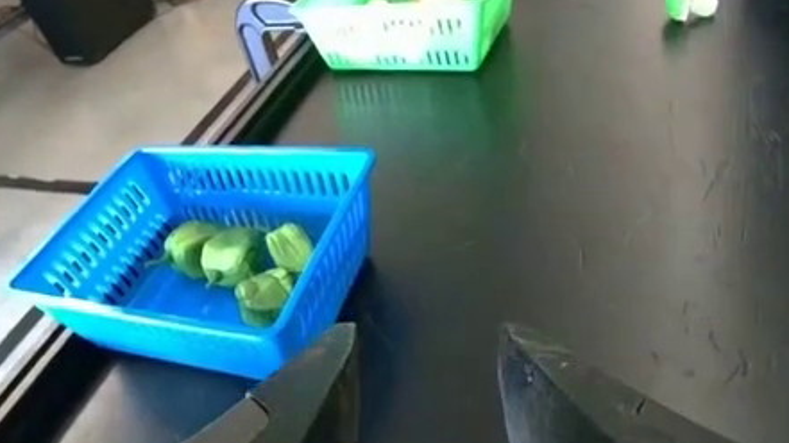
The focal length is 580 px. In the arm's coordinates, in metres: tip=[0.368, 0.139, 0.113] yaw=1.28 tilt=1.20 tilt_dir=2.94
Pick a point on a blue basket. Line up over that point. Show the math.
Blue basket: pixel (210, 258)
Spot straight below the gripper: below the image
Offset right in the image: about -0.123 m
Offset up in the image: about 0.151 m
Image right, in the arm's axes = (cos(yaw), sin(yaw)) = (cos(1.28), sin(1.28)) = (0.287, 0.958)
Image up, in the arm's axes = (-sin(yaw), cos(yaw)) = (-0.958, 0.287)
Move = offset right * image right + offset up * image up = -0.123 * (0.287, 0.958) + 0.151 * (-0.958, 0.287) = (-0.180, -0.074) m
New position = tip + move = (0.368, 0.139) + (-0.180, -0.074) = (0.188, 0.065) m
Length of the move = sqrt((-0.180)^2 + (-0.074)^2) = 0.195 m
Lined up before the move (within 0.02 m)? 0.195 >= 0.02, so no
